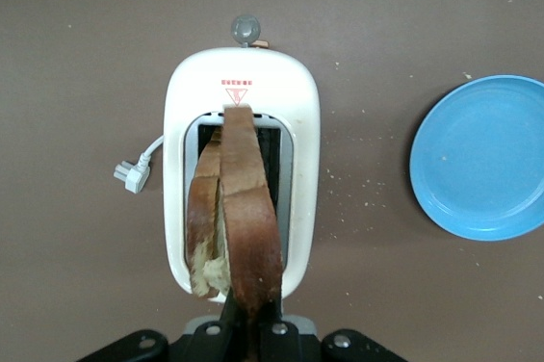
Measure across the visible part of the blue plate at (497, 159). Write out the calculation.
Actual span ≈ 19.7 cm
Edges: (496, 75), (496, 240)
Apparent span = 240 − 75 = 165 px
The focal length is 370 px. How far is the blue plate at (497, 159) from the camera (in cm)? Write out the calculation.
Depth = focal length × actual span / apparent span = 370 × 19.7 / 165 = 44.2 cm
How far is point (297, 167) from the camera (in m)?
0.299
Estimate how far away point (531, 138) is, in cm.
43.9
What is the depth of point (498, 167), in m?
0.449
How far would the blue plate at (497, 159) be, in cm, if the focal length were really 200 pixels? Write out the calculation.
Depth = focal length × actual span / apparent span = 200 × 19.7 / 165 = 23.9 cm
